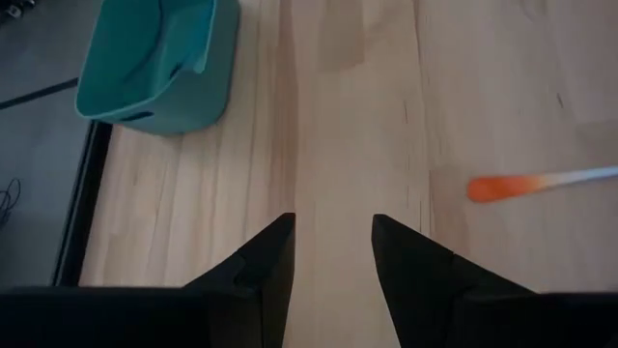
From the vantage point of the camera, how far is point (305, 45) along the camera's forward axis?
12.32 inches

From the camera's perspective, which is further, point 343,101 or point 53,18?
point 53,18

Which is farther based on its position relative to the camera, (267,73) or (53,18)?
(53,18)

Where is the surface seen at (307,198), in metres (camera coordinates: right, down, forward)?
(-0.003, 0.018, 0.267)

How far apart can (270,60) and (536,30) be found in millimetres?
231

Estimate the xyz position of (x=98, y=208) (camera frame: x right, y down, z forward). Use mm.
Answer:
(-257, 38, 376)

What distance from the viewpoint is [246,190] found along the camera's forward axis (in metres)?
0.294

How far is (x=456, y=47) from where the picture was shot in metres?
0.249

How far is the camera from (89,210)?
14.74 inches

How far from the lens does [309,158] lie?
27.6 centimetres

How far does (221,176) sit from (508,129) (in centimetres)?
24.8

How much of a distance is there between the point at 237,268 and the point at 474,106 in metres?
0.226

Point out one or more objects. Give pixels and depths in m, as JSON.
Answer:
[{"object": "orange-handled fork", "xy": [540, 182], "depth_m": 0.200}]

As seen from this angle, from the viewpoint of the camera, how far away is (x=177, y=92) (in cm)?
26.9

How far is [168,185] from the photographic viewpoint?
338mm

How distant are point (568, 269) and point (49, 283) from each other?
475 mm

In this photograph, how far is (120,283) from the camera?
0.327 m

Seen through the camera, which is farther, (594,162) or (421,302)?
(594,162)
